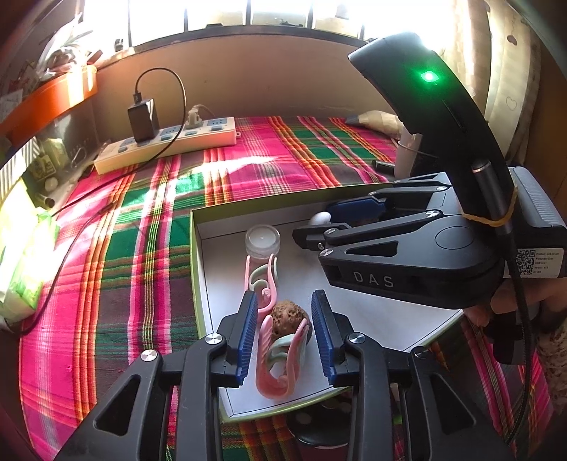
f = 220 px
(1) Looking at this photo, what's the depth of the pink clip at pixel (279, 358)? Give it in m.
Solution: 0.105
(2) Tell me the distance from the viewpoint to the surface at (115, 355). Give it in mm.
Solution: 111
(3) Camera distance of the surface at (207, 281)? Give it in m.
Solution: 0.157
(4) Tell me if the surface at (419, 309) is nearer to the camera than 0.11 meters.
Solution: no
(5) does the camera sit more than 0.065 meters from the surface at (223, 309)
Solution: yes
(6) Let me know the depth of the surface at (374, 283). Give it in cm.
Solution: 8.4
